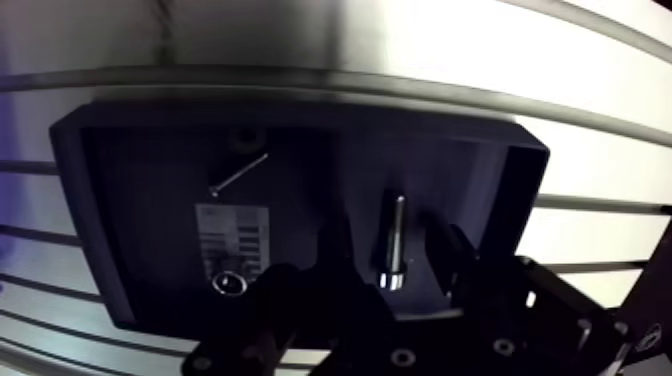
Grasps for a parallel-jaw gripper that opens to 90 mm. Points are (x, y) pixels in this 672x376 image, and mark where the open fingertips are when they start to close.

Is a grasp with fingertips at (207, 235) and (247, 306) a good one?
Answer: Yes

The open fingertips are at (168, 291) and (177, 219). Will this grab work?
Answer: No

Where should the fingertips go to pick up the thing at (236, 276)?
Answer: [[224, 306], [239, 235]]

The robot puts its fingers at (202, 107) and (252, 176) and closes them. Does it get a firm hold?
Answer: No

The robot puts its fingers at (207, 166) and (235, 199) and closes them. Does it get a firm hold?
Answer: Yes

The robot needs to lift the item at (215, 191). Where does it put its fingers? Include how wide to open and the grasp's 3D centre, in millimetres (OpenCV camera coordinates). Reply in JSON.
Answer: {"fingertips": [[201, 146], [247, 211]], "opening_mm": 38, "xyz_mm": [-43, -5, 170]}

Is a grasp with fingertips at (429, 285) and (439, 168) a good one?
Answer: No

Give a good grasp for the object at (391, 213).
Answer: [[360, 234], [424, 236]]

